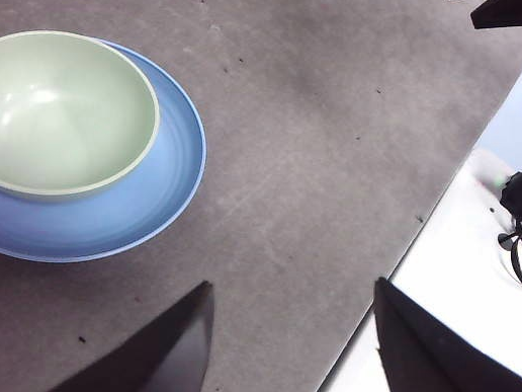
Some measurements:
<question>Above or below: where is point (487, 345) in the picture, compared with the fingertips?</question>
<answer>Point (487, 345) appears below the fingertips in the picture.</answer>
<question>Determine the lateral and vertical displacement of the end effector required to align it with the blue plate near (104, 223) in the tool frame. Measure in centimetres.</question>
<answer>It's 13 centimetres to the left and 6 centimetres down.</answer>
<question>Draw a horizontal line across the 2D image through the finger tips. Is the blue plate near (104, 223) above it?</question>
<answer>Yes.</answer>
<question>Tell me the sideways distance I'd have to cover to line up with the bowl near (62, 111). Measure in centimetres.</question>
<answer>It comes to 17 centimetres to the left.</answer>
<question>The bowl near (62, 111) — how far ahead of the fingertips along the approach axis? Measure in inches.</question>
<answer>9 inches forward.</answer>
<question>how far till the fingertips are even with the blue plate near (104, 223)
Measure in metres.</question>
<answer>Still 0.18 metres.</answer>
